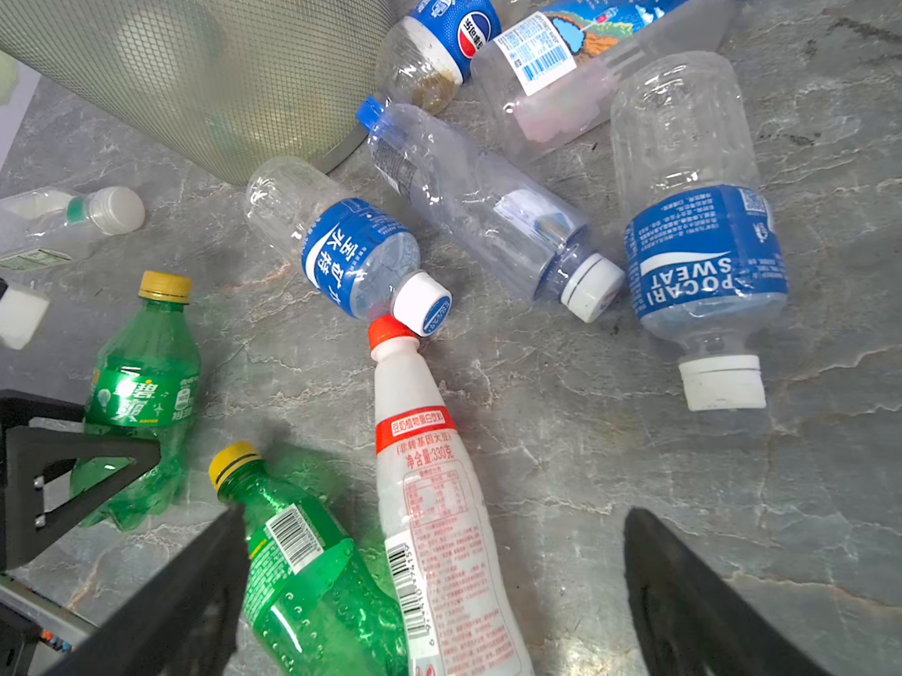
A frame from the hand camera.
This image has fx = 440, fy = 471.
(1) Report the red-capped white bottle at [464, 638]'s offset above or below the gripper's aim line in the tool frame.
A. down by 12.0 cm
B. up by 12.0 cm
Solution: A
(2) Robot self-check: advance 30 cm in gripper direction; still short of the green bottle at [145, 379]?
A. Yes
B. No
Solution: B
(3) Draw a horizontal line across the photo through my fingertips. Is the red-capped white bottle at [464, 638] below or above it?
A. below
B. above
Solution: A
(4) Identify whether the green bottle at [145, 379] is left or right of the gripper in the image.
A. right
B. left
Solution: B
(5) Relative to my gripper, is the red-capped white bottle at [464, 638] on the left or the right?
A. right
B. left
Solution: A
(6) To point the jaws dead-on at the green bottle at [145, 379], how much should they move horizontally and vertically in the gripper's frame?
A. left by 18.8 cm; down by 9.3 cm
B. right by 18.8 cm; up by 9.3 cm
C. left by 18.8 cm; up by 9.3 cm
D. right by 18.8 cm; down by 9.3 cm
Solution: A
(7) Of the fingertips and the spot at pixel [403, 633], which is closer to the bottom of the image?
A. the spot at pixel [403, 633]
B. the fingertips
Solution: A
